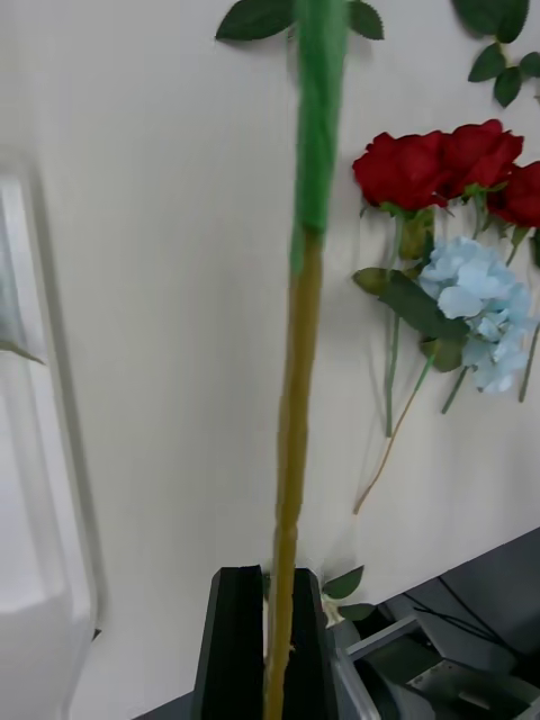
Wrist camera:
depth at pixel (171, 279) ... 37 centimeters
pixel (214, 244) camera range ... 38 centimeters
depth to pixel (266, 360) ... 42 centimeters
